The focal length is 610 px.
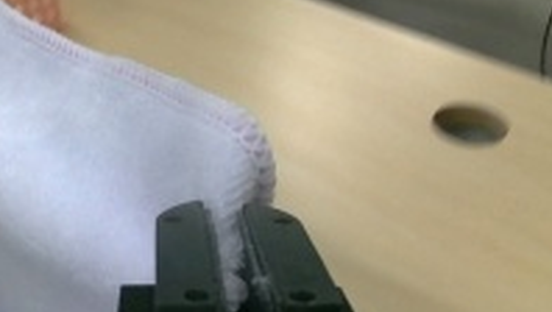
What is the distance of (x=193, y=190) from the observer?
11.4 centimetres

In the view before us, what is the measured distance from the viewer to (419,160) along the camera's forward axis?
426mm

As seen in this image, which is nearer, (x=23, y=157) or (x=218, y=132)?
(x=218, y=132)

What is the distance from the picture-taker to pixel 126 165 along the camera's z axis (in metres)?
0.122

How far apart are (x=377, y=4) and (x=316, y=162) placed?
165.9cm

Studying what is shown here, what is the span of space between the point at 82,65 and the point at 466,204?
298 mm

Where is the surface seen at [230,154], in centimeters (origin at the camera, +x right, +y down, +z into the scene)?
(-0.9, 0.0, 11.3)

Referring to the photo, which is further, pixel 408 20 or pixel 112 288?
pixel 408 20

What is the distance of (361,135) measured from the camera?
17.61 inches

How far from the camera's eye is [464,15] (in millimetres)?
1895

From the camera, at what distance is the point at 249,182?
0.370ft

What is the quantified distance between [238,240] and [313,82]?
0.407 metres

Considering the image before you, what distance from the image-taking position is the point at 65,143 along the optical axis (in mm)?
138

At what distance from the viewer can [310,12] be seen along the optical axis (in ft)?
1.949

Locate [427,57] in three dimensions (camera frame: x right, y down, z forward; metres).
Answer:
(0.119, -0.078, 0.530)

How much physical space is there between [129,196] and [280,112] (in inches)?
13.89

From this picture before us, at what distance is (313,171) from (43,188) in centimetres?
29.5

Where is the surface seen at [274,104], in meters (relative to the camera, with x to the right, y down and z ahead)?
(-0.003, -0.039, 0.476)

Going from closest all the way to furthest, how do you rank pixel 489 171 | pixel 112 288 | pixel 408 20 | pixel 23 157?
pixel 112 288
pixel 23 157
pixel 489 171
pixel 408 20

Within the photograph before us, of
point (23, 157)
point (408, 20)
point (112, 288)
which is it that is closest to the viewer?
point (112, 288)

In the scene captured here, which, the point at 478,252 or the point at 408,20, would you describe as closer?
the point at 478,252

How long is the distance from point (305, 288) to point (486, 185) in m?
0.350

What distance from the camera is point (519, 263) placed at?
0.357 m
